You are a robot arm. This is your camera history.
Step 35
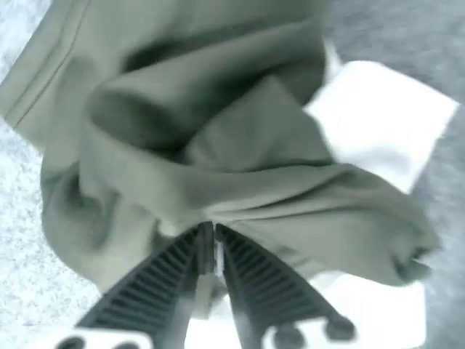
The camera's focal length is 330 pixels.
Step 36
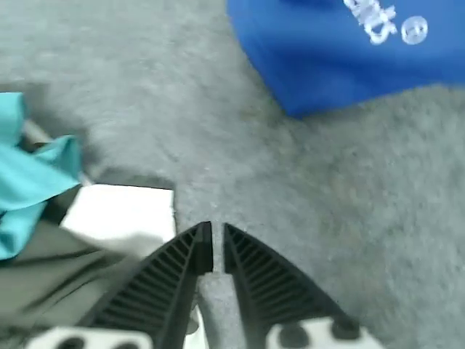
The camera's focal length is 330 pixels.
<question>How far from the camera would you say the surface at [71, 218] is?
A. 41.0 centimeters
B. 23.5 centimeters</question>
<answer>B</answer>
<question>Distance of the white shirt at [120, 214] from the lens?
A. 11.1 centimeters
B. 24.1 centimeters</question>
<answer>B</answer>
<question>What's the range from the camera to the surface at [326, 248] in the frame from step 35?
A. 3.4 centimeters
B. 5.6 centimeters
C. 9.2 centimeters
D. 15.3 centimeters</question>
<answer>D</answer>
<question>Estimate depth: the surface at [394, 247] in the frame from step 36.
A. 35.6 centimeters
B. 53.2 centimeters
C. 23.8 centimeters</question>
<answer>C</answer>
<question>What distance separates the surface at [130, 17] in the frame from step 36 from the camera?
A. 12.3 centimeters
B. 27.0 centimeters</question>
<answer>B</answer>
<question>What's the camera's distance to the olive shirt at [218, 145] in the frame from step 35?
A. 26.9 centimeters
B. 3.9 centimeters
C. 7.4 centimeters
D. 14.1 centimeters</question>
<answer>D</answer>
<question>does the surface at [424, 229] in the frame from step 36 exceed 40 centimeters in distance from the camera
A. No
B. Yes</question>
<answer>A</answer>
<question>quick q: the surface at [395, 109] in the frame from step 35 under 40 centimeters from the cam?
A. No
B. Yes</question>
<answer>B</answer>
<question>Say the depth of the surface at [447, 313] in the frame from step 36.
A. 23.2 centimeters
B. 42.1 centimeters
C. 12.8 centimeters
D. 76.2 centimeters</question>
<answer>A</answer>
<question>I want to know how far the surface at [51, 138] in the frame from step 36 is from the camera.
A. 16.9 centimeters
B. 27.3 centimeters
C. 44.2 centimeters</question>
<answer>B</answer>
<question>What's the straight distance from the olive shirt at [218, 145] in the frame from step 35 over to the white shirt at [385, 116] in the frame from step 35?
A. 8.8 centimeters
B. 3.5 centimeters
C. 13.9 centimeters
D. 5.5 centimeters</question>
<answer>A</answer>
